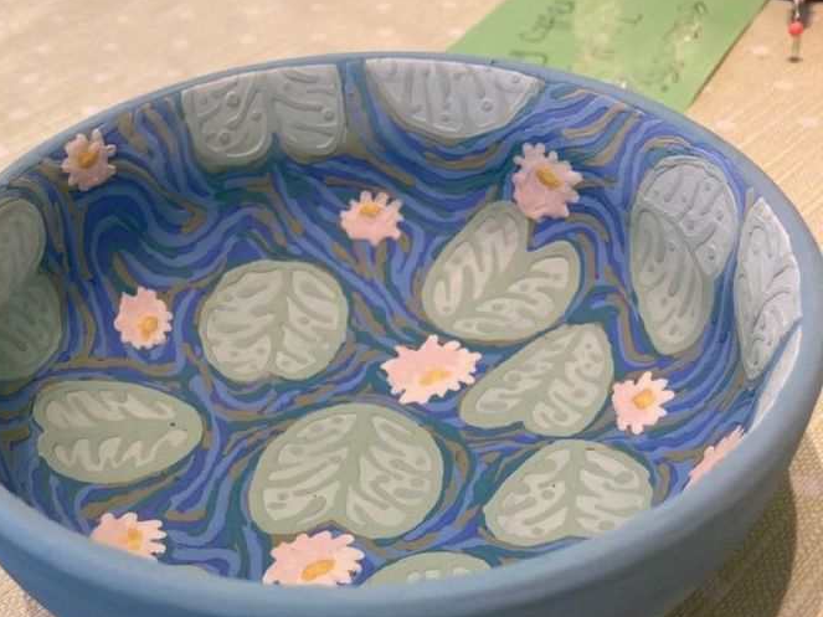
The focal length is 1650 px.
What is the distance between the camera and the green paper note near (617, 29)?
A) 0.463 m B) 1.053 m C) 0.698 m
A
